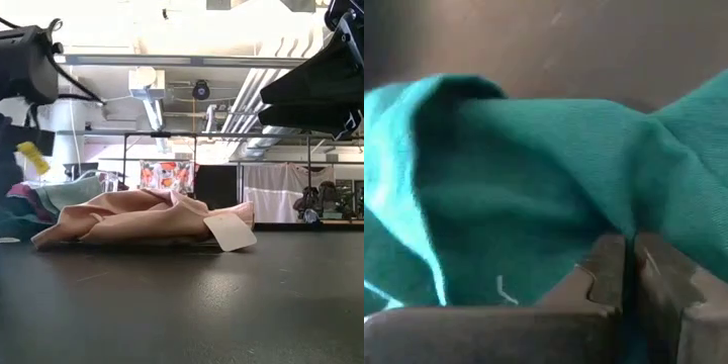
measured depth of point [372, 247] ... 11 cm
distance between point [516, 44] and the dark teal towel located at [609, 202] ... 7 cm
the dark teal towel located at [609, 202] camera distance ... 9 cm
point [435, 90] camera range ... 10 cm
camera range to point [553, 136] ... 10 cm
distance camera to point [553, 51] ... 12 cm
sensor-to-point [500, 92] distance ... 11 cm
